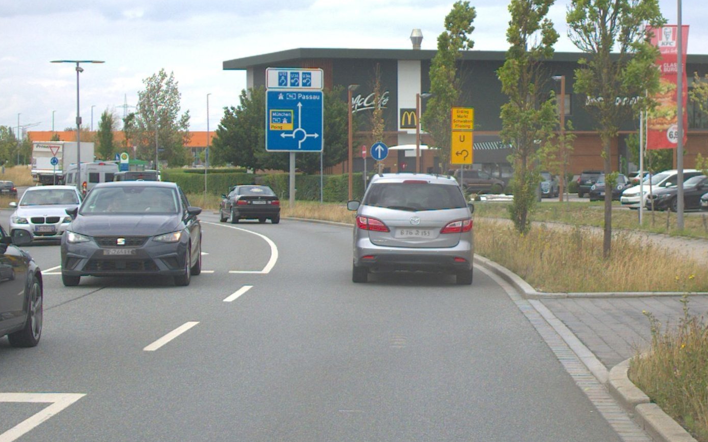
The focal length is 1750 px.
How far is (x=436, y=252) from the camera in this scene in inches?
950

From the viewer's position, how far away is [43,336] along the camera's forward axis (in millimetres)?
15225

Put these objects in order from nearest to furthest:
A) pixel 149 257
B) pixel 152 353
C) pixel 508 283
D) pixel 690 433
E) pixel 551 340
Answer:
pixel 690 433, pixel 152 353, pixel 551 340, pixel 149 257, pixel 508 283

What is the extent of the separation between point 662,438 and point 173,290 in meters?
13.4

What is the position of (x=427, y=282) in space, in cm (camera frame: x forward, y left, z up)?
(2593, -109, -91)

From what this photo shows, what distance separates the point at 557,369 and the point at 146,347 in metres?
3.69

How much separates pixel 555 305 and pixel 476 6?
2814cm

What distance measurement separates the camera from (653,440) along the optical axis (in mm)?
10523

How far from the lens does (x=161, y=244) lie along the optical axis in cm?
2353

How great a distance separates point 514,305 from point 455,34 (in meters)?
27.4

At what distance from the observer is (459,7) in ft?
152

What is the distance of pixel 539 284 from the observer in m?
24.2

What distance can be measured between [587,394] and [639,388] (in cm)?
58

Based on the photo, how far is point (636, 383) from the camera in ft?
41.4

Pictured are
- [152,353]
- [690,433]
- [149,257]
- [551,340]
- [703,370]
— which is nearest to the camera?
[690,433]

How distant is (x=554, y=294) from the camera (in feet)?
72.4

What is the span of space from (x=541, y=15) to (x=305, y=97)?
37696 mm

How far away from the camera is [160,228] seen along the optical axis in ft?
77.4

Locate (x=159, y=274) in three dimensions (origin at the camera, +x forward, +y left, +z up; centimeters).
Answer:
(2348, 259, -71)

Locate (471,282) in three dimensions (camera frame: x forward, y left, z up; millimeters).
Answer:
(24166, -1617, -846)

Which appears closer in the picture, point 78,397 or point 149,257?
point 78,397

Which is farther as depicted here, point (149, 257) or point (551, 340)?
point (149, 257)

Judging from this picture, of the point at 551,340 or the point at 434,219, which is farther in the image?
the point at 434,219
